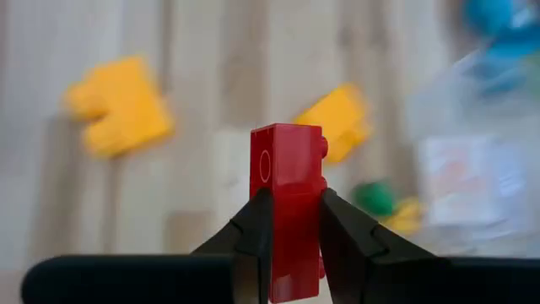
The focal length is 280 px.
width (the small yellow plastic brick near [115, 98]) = 5.7cm.
